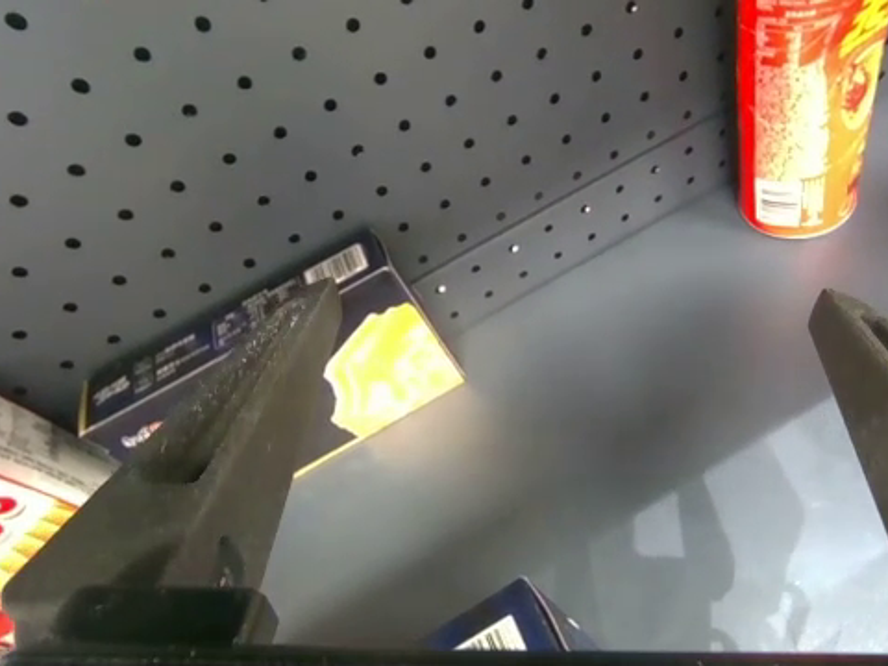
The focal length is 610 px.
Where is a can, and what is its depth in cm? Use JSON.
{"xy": [809, 39], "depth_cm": 26.8}
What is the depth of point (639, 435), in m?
0.320
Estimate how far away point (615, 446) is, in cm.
31.9
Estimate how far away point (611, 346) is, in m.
0.357
